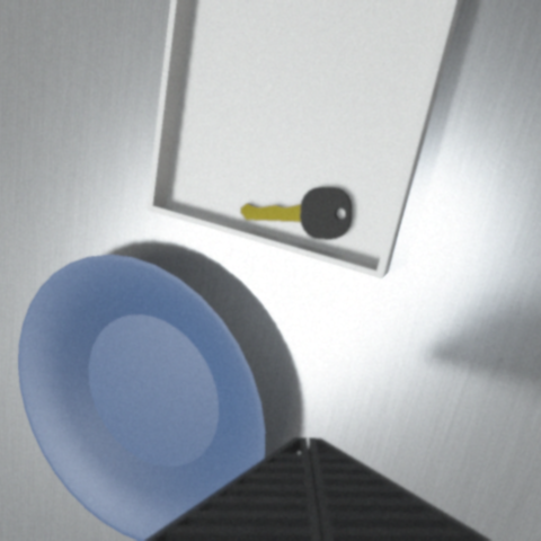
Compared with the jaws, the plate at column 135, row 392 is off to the left.
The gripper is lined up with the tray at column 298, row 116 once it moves 0 centimeters to the left and 10 centimeters up.
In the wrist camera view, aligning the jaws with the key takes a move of 0 centimeters to the right and 6 centimeters up.
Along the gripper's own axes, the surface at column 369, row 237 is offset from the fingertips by 3 centimeters to the right, 5 centimeters up and 5 centimeters forward.
